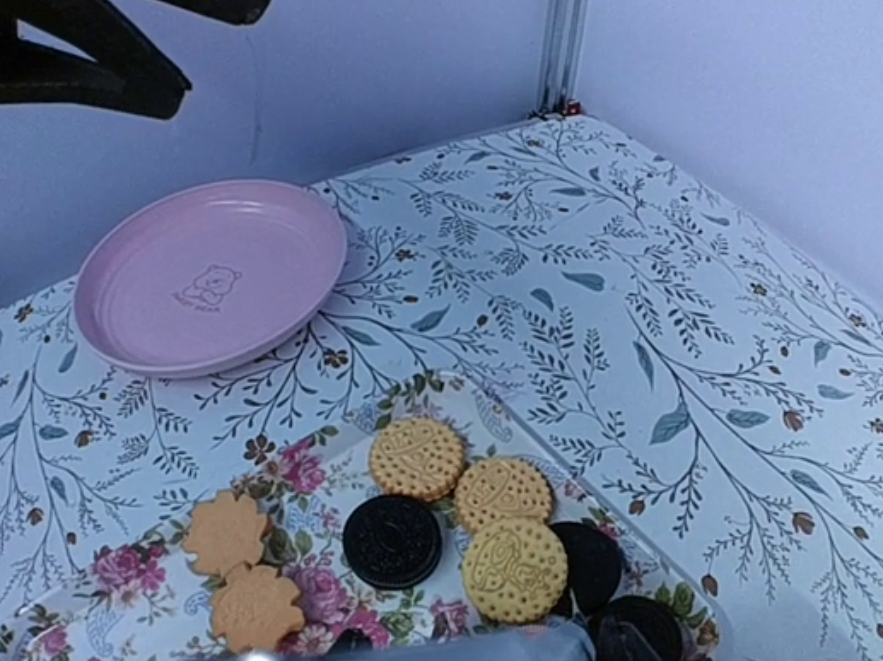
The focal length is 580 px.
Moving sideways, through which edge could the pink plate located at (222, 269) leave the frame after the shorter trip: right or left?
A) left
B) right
A)
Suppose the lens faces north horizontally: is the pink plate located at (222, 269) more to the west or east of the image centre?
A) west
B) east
A)
